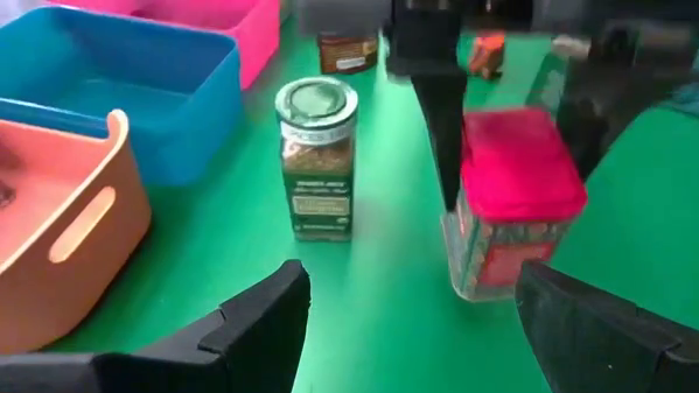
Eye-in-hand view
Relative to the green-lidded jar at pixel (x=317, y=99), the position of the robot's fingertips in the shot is lower.
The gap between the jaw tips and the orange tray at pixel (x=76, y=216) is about 0.18 m.
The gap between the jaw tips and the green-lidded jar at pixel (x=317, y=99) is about 0.13 m.
